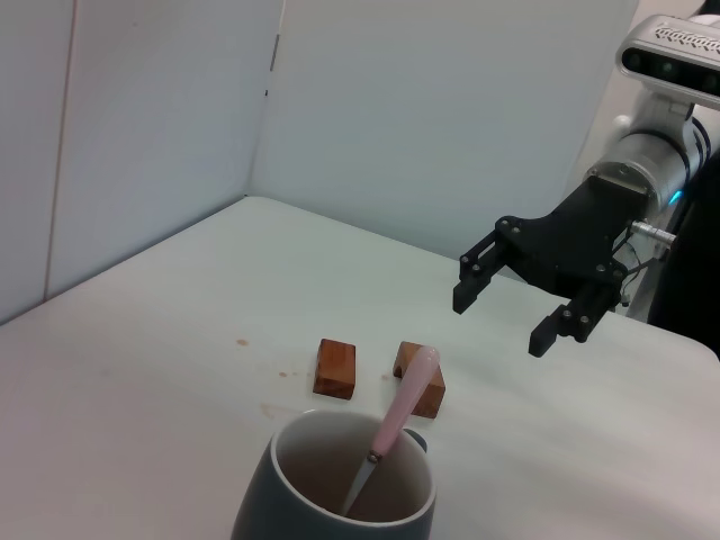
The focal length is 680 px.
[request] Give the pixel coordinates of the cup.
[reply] (339,491)
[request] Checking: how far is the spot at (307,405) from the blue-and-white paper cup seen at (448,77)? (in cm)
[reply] Not in view.
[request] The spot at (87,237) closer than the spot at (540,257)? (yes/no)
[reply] No.
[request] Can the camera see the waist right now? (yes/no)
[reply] No.
